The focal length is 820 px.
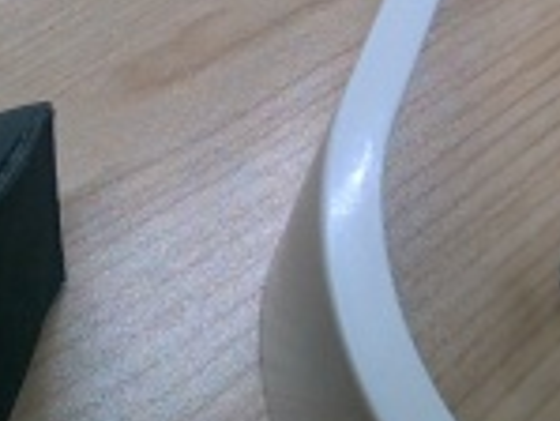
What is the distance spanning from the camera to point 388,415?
7.2 centimetres

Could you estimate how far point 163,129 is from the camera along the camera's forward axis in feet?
0.384

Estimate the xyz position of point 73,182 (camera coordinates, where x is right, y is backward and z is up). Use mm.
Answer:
(-29, -112, 4)

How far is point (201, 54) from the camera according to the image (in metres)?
0.123

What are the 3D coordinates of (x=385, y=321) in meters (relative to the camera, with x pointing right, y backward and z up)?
(0.009, -0.075, -0.010)

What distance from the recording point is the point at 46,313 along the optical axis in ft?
0.319

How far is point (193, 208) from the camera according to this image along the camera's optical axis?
11.3 centimetres

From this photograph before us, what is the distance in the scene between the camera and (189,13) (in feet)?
0.414

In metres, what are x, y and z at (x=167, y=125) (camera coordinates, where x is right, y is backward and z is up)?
(-0.016, -0.117, 0.012)

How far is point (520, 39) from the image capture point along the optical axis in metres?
0.132

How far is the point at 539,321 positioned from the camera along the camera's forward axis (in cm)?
11.2

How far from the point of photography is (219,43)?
12.4 centimetres
